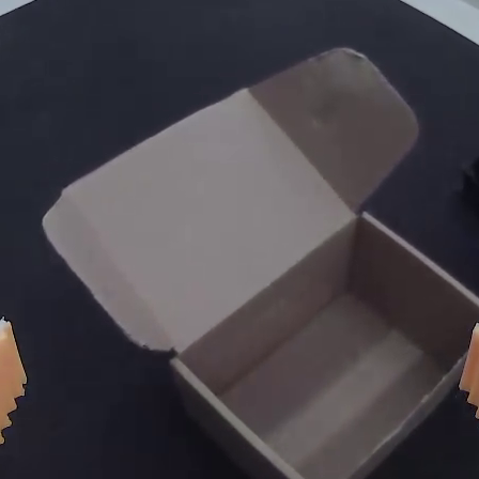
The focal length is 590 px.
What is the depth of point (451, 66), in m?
0.690
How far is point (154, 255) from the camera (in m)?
0.361
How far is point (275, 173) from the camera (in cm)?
40.0
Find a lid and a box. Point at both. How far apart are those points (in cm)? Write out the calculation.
Lid: pixel (175, 231), depth ≈ 37.0 cm
Box: pixel (218, 238), depth ≈ 37.5 cm
Difference in the image plane ≈ 2.7 cm
Depth difference = 37.5 − 37.0 = 0.5 cm
Distance = √(difference in the image plane² + depth difference²) = √(2.7² + 0.5²) = 2.7 cm
